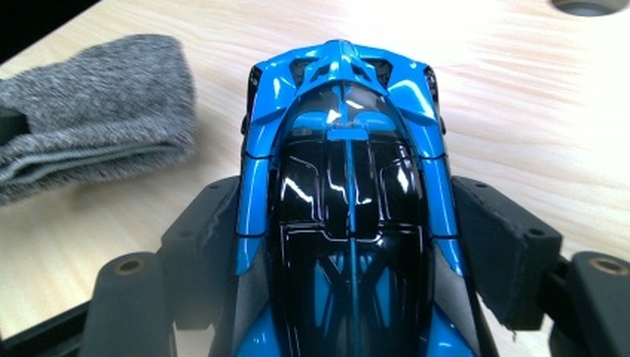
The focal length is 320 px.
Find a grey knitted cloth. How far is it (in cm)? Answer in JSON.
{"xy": [106, 103], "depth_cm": 18.3}
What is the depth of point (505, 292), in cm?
7.0
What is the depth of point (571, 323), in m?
0.060
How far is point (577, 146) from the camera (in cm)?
17.3
